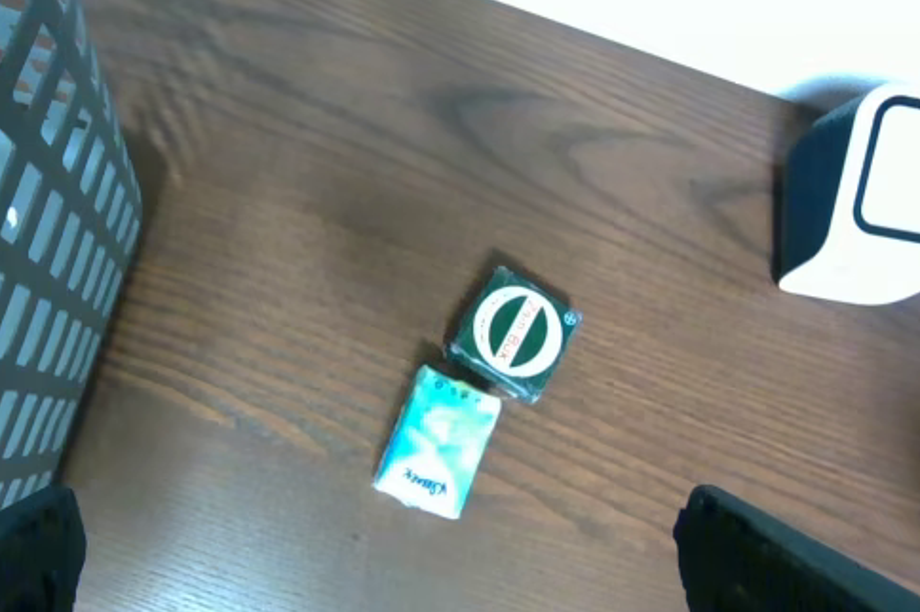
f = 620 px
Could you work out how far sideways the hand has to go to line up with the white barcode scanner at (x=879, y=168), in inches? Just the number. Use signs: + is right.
12
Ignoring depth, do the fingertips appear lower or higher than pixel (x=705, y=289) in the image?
lower
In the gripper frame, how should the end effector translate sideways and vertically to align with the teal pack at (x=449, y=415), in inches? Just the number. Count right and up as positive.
2, -6
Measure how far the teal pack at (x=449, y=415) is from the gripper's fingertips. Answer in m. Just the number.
0.26
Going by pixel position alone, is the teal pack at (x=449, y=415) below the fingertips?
no
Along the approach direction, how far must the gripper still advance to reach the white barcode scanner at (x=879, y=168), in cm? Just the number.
30
